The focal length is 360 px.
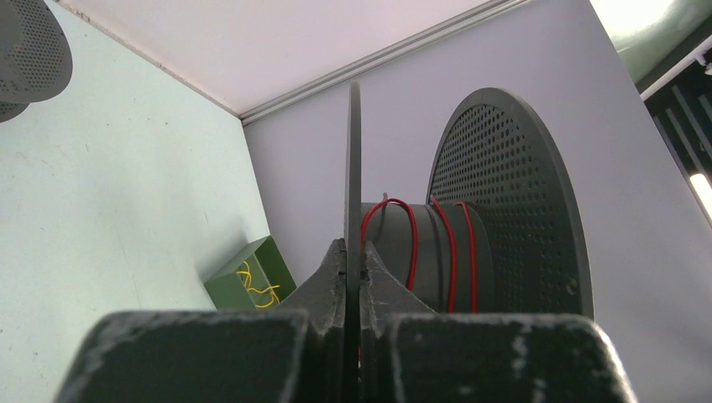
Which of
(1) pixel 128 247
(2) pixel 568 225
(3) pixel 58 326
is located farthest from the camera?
(1) pixel 128 247

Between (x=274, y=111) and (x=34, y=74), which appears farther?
(x=274, y=111)

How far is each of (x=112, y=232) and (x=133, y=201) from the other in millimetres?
68

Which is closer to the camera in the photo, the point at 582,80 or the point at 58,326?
the point at 58,326

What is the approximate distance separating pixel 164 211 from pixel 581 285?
620 mm

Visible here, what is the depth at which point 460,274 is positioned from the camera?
0.159 meters

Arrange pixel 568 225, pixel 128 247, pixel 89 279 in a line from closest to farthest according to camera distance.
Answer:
pixel 568 225 → pixel 89 279 → pixel 128 247

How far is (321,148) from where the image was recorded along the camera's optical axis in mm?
985

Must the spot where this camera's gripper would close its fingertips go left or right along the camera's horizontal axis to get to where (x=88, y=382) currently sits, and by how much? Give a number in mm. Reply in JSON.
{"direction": "left", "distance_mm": 21}

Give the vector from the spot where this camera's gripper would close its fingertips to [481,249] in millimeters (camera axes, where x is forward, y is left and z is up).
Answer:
(11, -56, -2)

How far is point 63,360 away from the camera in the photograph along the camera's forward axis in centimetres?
37.4

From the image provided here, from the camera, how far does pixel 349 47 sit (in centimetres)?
90.2

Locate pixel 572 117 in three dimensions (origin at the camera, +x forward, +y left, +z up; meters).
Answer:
(0.847, -0.504, 0.199)

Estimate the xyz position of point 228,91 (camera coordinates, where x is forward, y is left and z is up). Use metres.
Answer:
(0.911, 0.329, 0.281)

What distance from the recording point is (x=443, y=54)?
935mm

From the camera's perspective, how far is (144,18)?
63.6 centimetres

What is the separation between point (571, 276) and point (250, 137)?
102.7 centimetres

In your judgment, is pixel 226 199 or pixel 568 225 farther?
pixel 226 199

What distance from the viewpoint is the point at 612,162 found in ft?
2.678

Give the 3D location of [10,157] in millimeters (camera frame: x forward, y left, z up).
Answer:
(396, 385, 49)

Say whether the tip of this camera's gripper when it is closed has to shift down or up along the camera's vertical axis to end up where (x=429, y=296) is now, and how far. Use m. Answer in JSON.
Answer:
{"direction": "down", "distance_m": 0.022}

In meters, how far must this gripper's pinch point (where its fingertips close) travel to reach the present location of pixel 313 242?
0.816

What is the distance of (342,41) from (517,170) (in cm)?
83.3

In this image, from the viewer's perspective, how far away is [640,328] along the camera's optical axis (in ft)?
2.506

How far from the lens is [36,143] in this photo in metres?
0.428

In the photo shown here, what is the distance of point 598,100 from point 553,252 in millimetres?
912

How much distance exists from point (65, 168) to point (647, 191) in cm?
107.1
